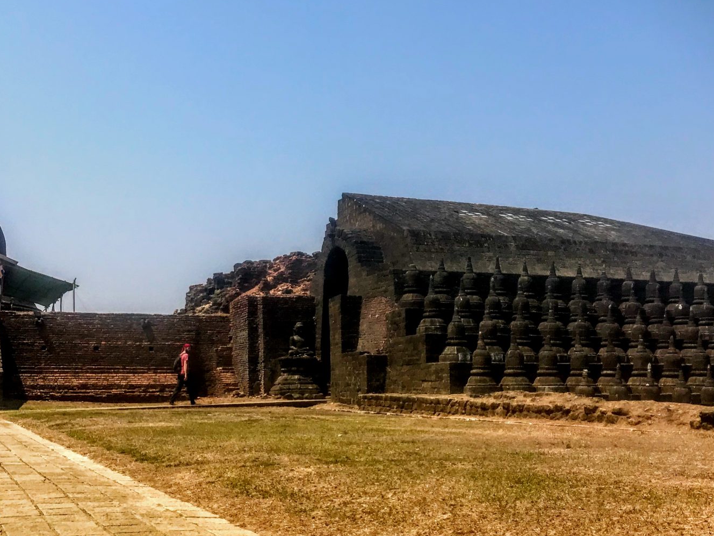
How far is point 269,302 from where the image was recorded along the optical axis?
24677mm

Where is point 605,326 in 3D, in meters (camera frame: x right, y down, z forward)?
(5.74, 1.36, 20.61)

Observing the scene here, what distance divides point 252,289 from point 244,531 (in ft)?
90.7

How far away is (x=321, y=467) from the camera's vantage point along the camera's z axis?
271 inches

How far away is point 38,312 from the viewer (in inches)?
930

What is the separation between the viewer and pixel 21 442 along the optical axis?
30.9ft

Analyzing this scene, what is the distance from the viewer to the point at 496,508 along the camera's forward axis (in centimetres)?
500

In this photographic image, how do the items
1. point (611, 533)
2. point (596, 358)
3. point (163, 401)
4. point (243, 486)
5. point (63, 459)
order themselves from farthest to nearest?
point (163, 401) → point (596, 358) → point (63, 459) → point (243, 486) → point (611, 533)

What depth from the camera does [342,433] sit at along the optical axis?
34.6ft

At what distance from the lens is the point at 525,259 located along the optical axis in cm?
2320

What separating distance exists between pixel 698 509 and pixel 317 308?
2062cm

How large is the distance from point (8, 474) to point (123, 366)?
1756 cm

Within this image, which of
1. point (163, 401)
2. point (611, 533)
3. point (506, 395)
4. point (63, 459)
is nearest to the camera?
point (611, 533)

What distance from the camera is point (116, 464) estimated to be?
7.39 meters

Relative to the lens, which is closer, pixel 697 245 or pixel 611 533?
pixel 611 533

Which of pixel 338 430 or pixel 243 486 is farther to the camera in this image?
pixel 338 430

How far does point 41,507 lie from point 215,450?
3232 mm

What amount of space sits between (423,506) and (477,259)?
17.7 m

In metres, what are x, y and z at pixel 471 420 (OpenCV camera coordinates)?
(1.73, 2.30, 13.30)

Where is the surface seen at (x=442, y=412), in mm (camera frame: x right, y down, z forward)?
(1514, 2564, 15676)

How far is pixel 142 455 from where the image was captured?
25.7 feet

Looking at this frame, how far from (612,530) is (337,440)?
17.1ft

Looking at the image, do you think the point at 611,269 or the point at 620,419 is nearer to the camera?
the point at 620,419
